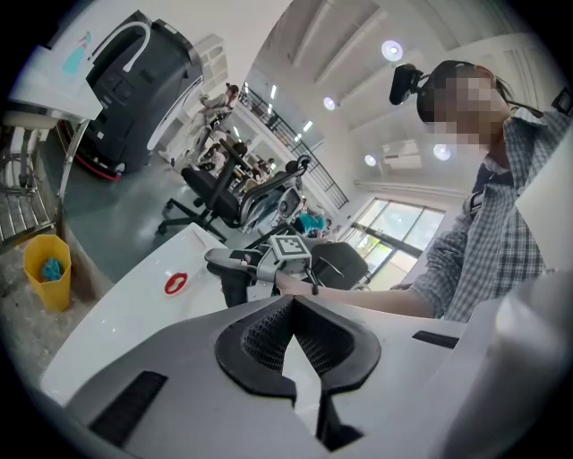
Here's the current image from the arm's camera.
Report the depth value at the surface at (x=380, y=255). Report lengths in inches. 161.4
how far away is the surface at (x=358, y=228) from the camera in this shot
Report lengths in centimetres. 552.3
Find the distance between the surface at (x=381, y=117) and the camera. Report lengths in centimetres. 371.9
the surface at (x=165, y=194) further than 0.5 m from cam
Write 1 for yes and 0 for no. 1
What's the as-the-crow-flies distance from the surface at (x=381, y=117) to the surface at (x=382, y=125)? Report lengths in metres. 0.322
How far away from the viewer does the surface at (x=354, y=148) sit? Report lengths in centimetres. 556.6
